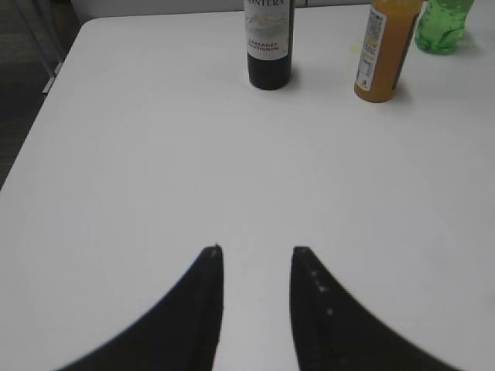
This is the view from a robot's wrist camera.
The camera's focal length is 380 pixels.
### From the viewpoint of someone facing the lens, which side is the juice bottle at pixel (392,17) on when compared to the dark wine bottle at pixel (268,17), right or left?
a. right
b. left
b

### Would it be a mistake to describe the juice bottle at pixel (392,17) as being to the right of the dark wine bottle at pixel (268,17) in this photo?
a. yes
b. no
b

